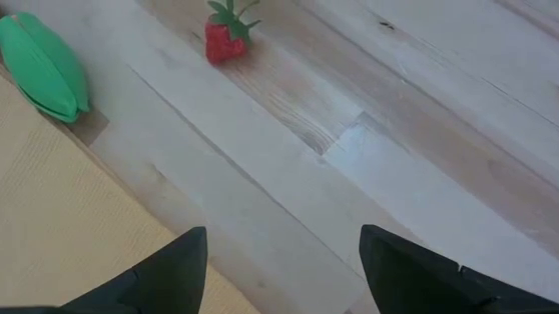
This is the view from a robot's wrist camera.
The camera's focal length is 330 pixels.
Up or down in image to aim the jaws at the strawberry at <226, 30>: up
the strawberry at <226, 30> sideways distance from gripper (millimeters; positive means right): -30
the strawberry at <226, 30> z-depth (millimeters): 224
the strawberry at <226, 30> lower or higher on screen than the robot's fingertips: higher
